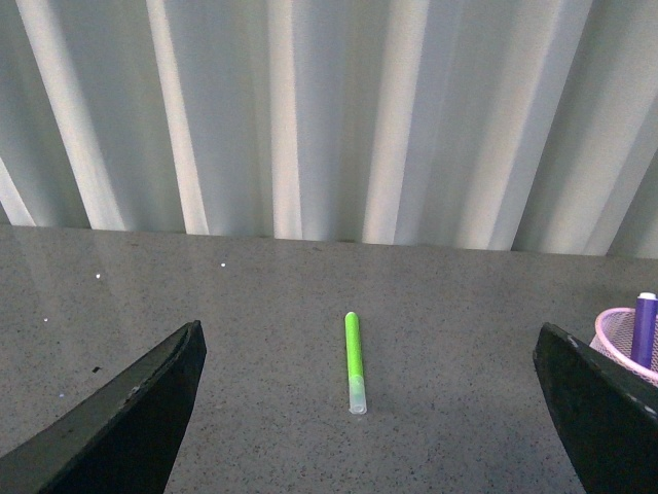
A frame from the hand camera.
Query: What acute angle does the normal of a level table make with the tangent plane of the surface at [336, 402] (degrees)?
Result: Around 90 deg.
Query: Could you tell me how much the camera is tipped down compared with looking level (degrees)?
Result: Around 31 deg.
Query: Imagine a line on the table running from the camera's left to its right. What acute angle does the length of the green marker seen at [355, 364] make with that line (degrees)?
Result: Around 89 deg.
